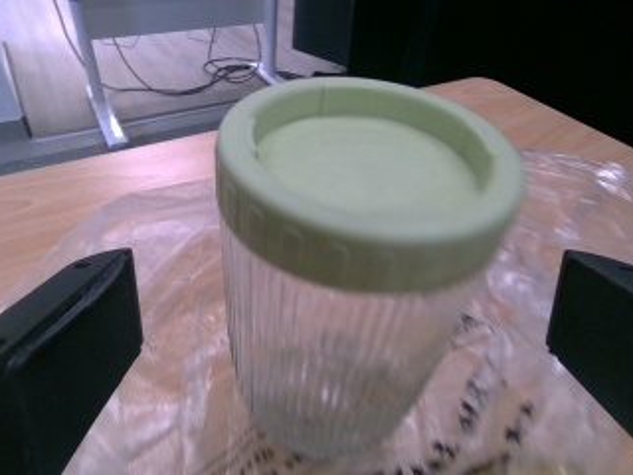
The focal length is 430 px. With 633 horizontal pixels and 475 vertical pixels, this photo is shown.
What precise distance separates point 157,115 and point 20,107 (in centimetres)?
46.5

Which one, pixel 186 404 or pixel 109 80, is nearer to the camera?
pixel 186 404

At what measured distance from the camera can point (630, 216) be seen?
1.119 ft

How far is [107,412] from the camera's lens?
0.17 m

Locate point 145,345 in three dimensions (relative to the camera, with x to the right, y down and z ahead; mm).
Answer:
(-82, 52, 203)

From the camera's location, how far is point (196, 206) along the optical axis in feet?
0.84

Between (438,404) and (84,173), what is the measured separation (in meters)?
0.29

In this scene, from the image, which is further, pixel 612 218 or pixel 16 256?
pixel 612 218

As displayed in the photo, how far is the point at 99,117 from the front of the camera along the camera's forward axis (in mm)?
1514

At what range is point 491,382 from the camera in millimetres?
218

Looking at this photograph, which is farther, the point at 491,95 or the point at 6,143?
the point at 6,143

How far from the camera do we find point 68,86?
5.737 ft

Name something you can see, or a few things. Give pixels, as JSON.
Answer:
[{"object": "green-lidded ribbed glass jar", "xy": [362, 268]}]

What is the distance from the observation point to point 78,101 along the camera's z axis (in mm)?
1653

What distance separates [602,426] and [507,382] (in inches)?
1.84

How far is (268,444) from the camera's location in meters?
0.18

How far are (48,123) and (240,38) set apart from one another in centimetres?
125.1

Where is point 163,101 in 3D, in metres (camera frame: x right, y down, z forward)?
(-0.652, -0.575, 1.805)
